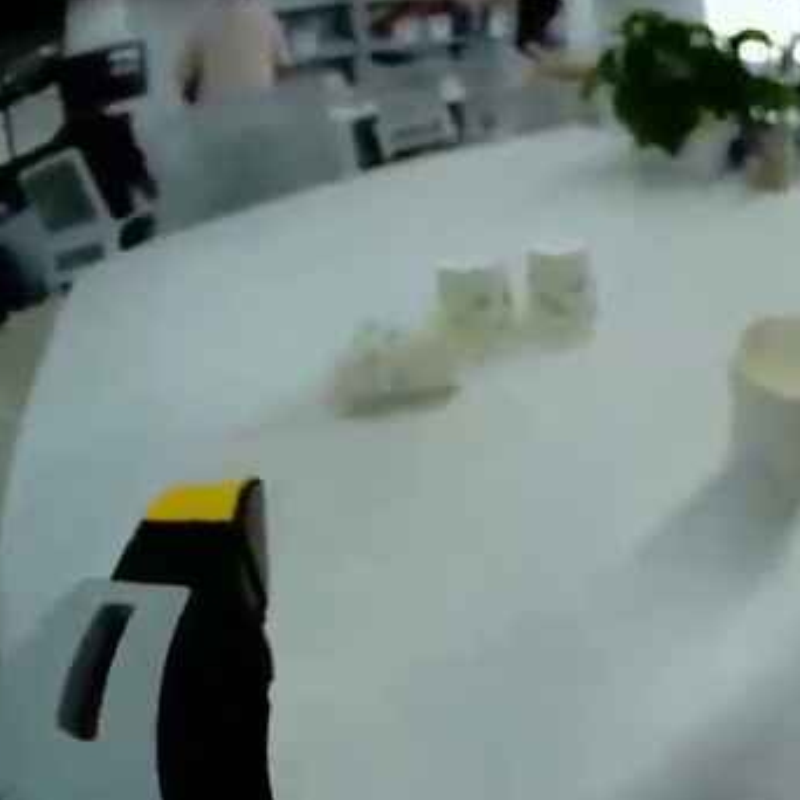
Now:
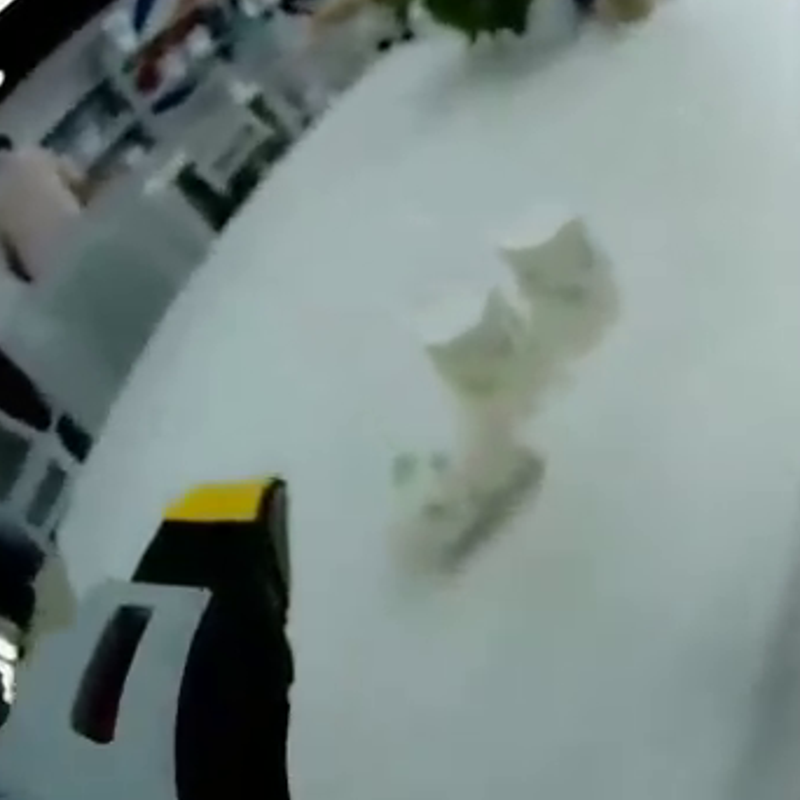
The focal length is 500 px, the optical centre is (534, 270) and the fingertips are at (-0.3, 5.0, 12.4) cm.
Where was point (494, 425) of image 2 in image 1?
[445, 345]
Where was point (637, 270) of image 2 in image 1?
[617, 328]
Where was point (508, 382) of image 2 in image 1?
[473, 329]
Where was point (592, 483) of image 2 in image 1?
[487, 422]
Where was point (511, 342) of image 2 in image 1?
[490, 302]
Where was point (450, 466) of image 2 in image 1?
[397, 340]
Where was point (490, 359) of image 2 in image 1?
[470, 303]
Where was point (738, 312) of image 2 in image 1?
[665, 386]
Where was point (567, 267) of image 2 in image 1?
[560, 283]
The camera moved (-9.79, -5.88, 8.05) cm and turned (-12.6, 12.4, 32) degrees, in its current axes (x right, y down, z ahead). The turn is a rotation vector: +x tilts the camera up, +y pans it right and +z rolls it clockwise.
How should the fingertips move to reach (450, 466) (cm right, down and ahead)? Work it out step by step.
Same point in image 1: (397, 340)
Lens distortion: small
Without the rotation = (397, 340) rotated by (12.6, -12.4, -32) degrees = (314, 332)
Shift in x = 314 − 450 = -136 px
Pixels from centre = 314 − 534 = -220 px
Depth = (focal length × move right − pixels from centre × move ahead) / shift = (500 × (-9.79) − (-220) × 8.05) / (-136) = (-4895 − (-1771)) / (-136) = -3124 / (-136) = 23.0 cm
Right of the camera ≈ -4.2 cm
Down from the camera ≈ 9.7 cm
Offset = (right, down, depth) − fingertips = (-4.2, 9.7, 23.0) − (-0.3, 5.0, 12.4) = (-3.9, 4.7, 10.6) cm
Between the fingers? no
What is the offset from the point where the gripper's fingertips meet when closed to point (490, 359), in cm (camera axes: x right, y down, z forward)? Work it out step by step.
Same point in image 1: (470, 303)
Lens distortion: small
Without the rotation = (470, 303) rotated by (12.6, -12.4, -32) degrees = (359, 258)
Shift in x = 359 − 490 = -131 px
Pixels from centre = 359 − 534 = -175 px
Depth = (focal length × move right − pixels from centre × move ahead) / shift = (500 × (-9.79) − (-175) × 8.05) / (-131) = (-4895 − (-1408.75)) / (-131) = -3486.25 / (-131) = 26.6 cm
Right of the camera = (x − centre x) × depth / focal length = (490 − 534) × 26.6 / 500 = -2.3 cm
Down from the camera = (y − centre y) × depth / focal length = (359 − 270) × 26.6 / 500 = 4.7 cm
Offset = (right, down, depth) − fingertips = (-2.3, 4.7, 26.6) − (-0.3, 5.0, 12.4) = (-2.0, -0.3, 14.2) cm
Between the fingers? no
